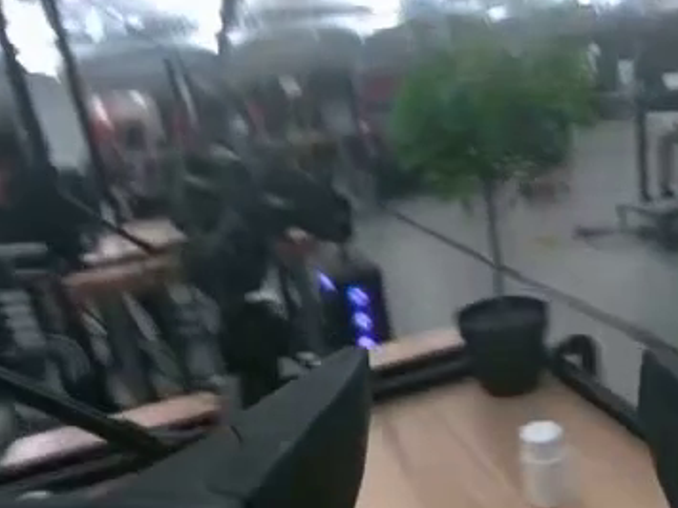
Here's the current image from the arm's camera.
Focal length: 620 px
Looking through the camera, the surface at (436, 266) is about 4.20 m away.
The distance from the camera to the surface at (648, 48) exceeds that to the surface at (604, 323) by 0.89 m.
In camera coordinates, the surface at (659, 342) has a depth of 2.63 m.
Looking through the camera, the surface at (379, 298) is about 2.91 m away.
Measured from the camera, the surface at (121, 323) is 1.90 m away.
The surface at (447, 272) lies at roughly 4.05 m from the camera.
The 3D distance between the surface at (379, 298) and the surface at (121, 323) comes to 1.30 m.
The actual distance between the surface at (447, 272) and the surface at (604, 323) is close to 1.28 m.
